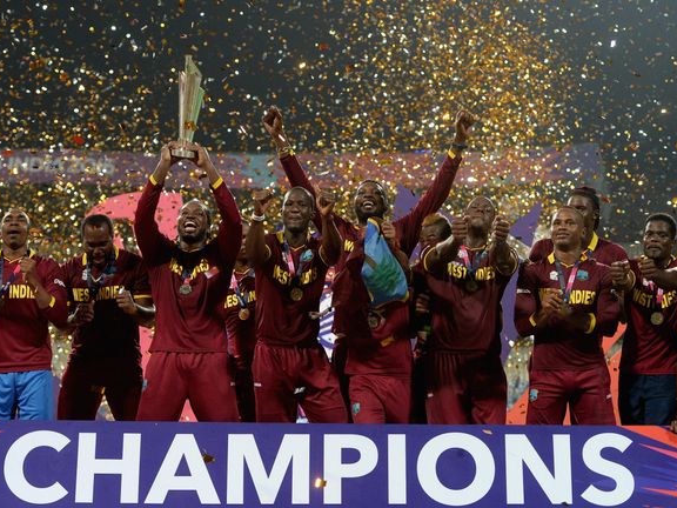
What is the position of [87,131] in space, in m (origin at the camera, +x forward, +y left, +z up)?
(27.53, 3.78, 1.85)

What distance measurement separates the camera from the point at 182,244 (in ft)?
32.8

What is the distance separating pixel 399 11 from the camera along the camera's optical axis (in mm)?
26270

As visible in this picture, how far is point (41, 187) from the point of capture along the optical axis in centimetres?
2721

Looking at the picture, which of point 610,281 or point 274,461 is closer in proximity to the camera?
point 274,461

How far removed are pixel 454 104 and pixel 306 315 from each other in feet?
54.6

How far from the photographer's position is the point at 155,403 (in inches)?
367

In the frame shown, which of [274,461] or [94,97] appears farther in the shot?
[94,97]

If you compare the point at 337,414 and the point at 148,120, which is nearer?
the point at 337,414

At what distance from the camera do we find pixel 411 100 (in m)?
26.3

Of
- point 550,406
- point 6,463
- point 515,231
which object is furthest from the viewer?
point 515,231

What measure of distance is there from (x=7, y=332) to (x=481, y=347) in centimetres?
266

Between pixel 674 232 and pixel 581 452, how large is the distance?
9.45 feet

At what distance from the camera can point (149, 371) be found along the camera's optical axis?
377 inches

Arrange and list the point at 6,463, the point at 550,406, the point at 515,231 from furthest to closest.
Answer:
the point at 515,231, the point at 550,406, the point at 6,463

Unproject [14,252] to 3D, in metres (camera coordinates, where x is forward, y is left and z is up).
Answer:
(10.48, 1.86, 0.01)

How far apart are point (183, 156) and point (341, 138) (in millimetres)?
17680

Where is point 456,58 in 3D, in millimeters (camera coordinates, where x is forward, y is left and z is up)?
(25945, -1674, 2774)

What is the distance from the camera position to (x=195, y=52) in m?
27.1

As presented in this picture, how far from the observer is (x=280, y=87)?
26809 mm

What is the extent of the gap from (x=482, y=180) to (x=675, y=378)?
16032mm

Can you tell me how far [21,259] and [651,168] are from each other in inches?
727

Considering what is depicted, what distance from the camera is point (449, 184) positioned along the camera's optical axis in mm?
10425
